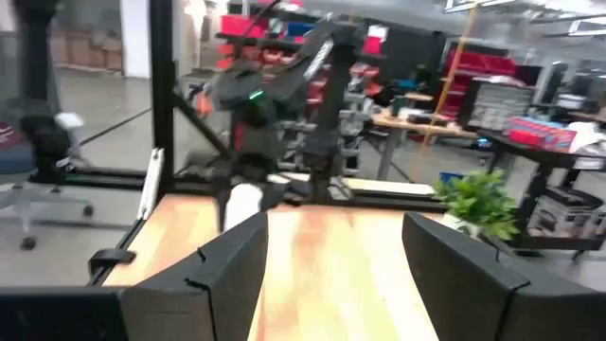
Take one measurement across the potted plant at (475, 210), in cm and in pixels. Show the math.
Actual size ≈ 13.0 cm
Endpoints: (446, 218), (513, 200)
Size in the image = √((513 - 446)² + (218 - 200)²) = 69 px
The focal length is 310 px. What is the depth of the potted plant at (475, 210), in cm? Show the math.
Depth = focal length · actual size / size in the image = 310 · 13.0 / 69 = 58.4 cm
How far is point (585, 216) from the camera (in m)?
2.06
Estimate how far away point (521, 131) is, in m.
1.94
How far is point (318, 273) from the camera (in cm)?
51.6
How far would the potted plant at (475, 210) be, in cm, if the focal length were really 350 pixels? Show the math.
Depth = focal length · actual size / size in the image = 350 · 13.0 / 69 = 65.9 cm
